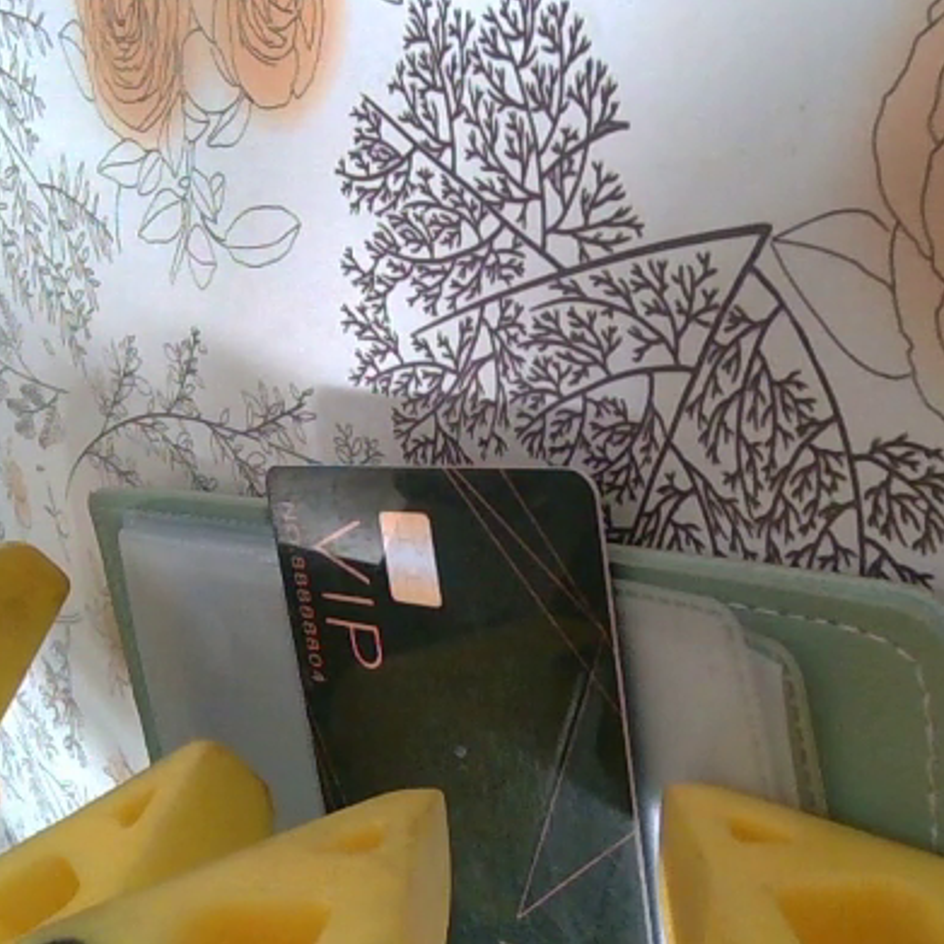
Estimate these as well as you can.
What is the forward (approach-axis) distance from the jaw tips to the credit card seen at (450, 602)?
0.8 in.
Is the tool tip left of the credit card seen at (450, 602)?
Nope
